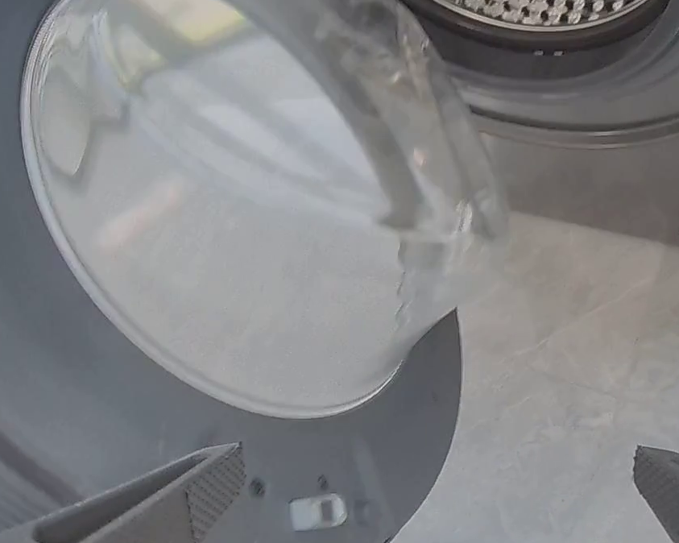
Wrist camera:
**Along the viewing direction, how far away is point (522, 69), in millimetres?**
I'd estimate 337 millimetres.

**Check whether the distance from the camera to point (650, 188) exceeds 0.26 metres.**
Yes.

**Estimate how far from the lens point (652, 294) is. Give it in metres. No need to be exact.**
0.46 metres, roughly.

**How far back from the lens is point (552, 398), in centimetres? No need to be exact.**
It's about 51 centimetres away.

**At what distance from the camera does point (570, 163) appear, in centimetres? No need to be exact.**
That's 40 centimetres.

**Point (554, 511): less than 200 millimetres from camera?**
No.

